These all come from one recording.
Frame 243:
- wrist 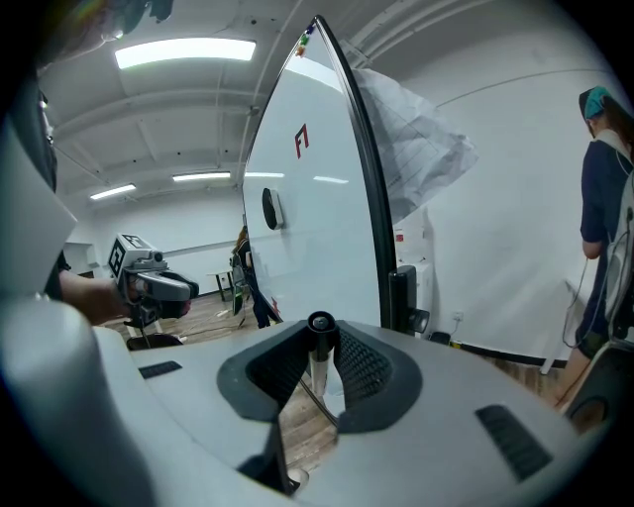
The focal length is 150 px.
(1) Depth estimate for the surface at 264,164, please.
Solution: approximately 0.490 meters
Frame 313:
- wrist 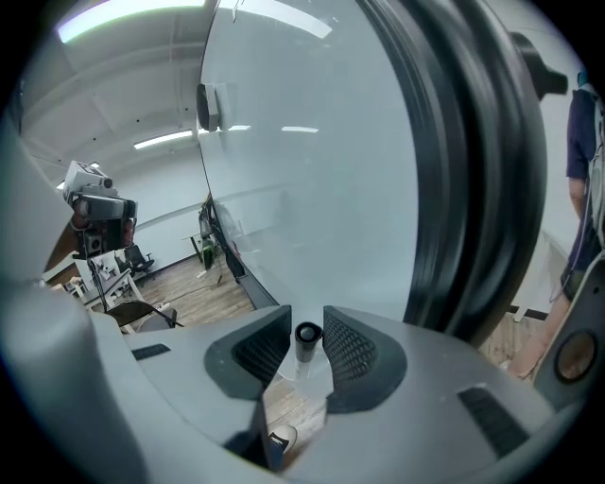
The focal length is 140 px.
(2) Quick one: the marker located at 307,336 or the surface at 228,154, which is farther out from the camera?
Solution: the surface at 228,154
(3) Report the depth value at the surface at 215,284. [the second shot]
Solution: approximately 2.116 meters
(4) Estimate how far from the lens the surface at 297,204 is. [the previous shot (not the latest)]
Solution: approximately 0.320 meters
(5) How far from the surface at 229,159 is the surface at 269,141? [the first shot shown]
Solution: approximately 3.868 meters
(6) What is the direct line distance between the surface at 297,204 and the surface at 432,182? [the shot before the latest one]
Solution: approximately 0.256 meters
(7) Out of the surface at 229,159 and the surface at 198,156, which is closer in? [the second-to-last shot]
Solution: the surface at 198,156
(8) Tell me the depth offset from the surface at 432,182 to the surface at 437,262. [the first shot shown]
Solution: approximately 0.931 meters
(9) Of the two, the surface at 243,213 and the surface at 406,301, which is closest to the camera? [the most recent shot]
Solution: the surface at 406,301
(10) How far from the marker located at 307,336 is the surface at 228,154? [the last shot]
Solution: approximately 0.312 meters
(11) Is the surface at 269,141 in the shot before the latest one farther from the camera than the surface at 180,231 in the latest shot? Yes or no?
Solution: no
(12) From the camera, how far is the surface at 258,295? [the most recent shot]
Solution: approximately 0.373 meters
